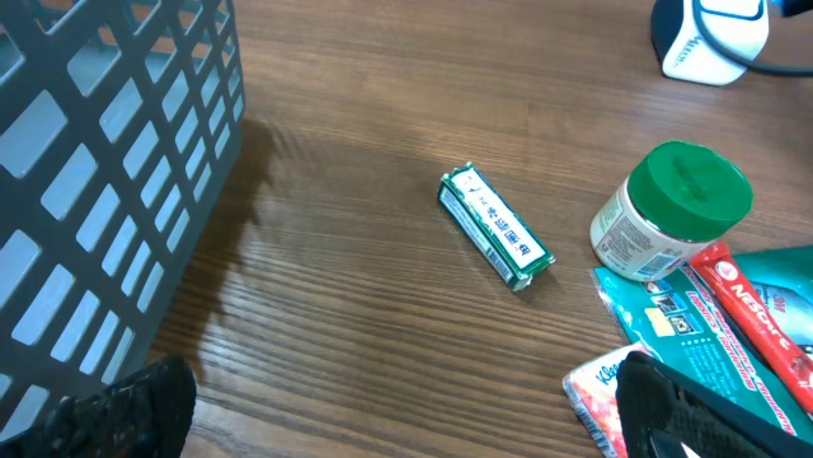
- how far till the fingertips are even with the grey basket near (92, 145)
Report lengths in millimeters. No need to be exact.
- 75 mm
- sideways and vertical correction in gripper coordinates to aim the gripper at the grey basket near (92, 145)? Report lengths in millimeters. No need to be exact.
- Left by 114 mm; up by 35 mm
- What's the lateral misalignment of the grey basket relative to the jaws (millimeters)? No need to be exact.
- Left by 114 mm
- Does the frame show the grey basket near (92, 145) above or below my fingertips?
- Above
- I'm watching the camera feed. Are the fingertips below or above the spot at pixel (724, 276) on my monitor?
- Below
